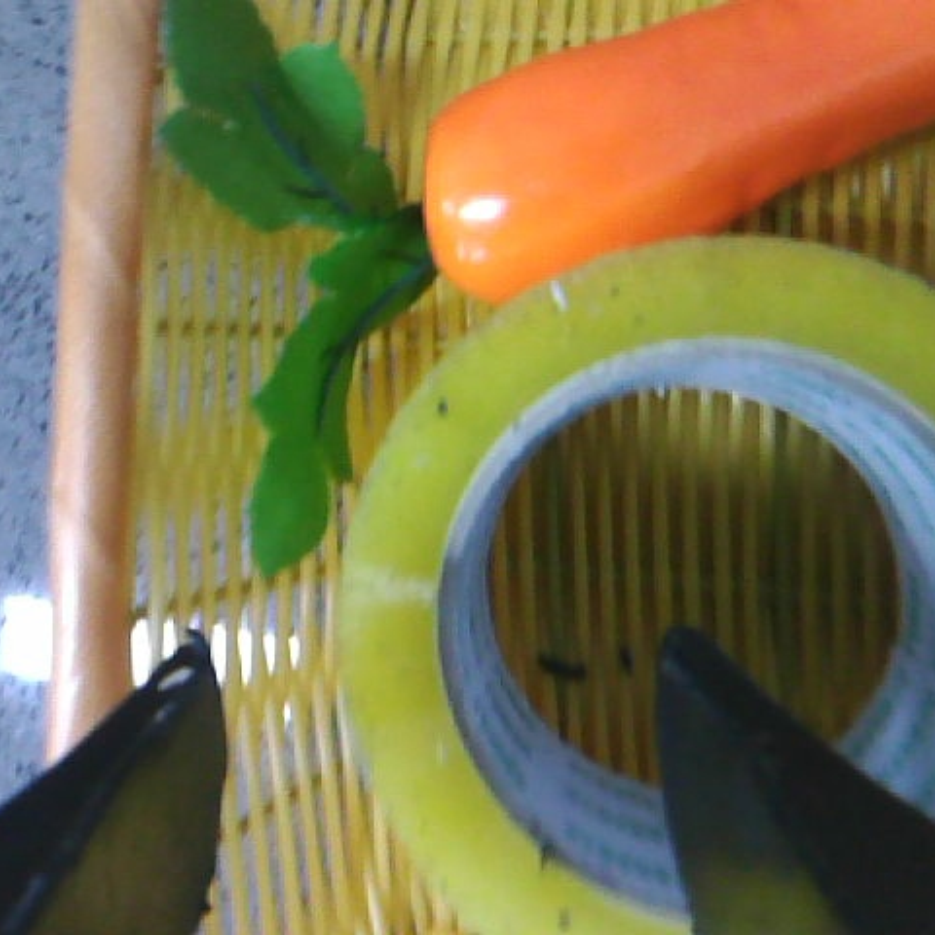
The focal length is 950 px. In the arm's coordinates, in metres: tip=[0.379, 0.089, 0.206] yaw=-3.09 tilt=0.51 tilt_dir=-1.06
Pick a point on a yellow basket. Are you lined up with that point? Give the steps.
Yellow basket: at (158, 439)
Going straight down, the gripper lands at: (478, 667)
Offset right in the image: about -0.052 m
Offset up in the image: about 0.039 m
Image right, in the arm's axes = (cos(yaw), sin(yaw)) = (cos(-3.09), sin(-3.09)) = (-0.999, -0.052)
Image up, in the arm's axes = (-sin(yaw), cos(yaw)) = (0.052, -0.999)
Move = offset right * image right + offset up * image up = -0.052 * (-0.999, -0.052) + 0.039 * (0.052, -0.999) = (0.054, -0.036) m
New position = tip + move = (0.379, 0.089) + (0.054, -0.036) = (0.433, 0.053) m
Distance to move = sqrt(0.054^2 + (-0.036)^2) = 0.065 m
Lined up (within 0.02 m)? 0.065 >= 0.02, so no
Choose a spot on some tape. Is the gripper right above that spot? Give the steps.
Tape: at (809, 330)
Going straight down, the gripper lands at: (478, 667)
Offset right in the image: about 0.051 m
Offset up in the image: about 0.048 m
Image right, in the arm's axes = (cos(yaw), sin(yaw)) = (cos(-3.09), sin(-3.09)) = (-0.999, -0.052)
Image up, in the arm's axes = (-sin(yaw), cos(yaw)) = (0.052, -0.999)
Move = offset right * image right + offset up * image up = 0.051 * (-0.999, -0.052) + 0.048 * (0.052, -0.999) = (-0.048, -0.051) m
New position = tip + move = (0.379, 0.089) + (-0.048, -0.051) = (0.331, 0.038) m
Distance to move = sqrt((-0.048)^2 + (-0.051)^2) = 0.070 m
Lined up (within 0.02 m)? 0.070 >= 0.02, so no
